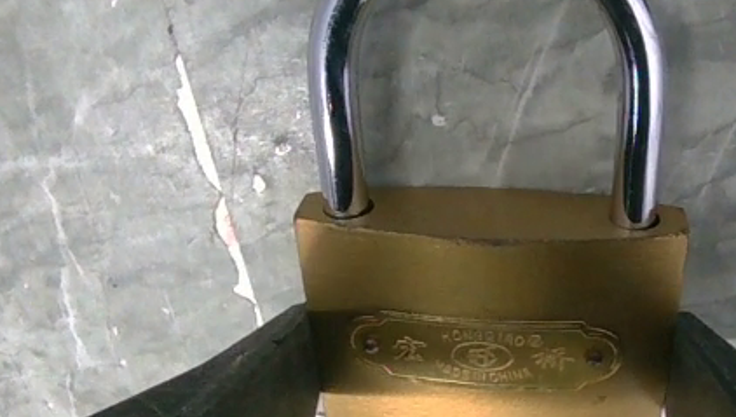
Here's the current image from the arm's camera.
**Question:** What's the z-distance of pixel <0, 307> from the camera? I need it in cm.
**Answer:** 17.5

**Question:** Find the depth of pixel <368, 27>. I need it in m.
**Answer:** 0.125

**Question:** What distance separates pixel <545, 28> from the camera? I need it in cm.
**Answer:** 11.8

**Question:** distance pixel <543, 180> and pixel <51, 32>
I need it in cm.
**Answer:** 8.6

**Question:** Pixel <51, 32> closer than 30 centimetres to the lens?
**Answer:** Yes.

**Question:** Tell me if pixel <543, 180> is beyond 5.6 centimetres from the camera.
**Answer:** Yes.

